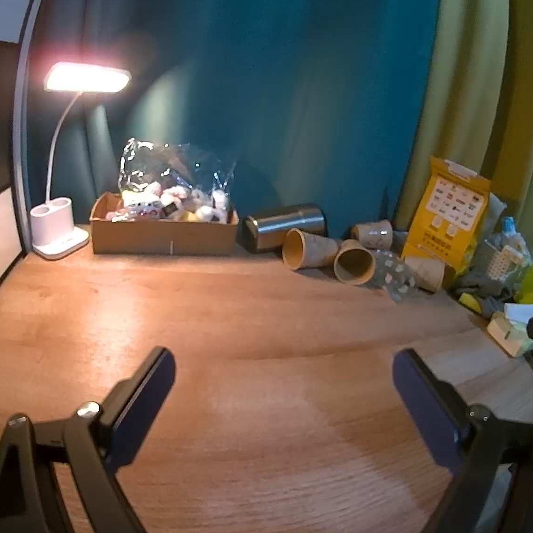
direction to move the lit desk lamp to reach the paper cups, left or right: right
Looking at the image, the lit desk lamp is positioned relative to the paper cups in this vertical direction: up.
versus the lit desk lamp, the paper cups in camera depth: farther
